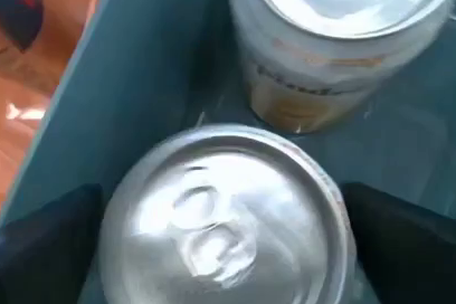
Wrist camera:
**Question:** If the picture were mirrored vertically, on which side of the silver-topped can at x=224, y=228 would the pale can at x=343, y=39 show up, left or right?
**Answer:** Right

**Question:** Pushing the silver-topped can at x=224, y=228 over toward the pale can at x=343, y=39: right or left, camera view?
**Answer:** Right

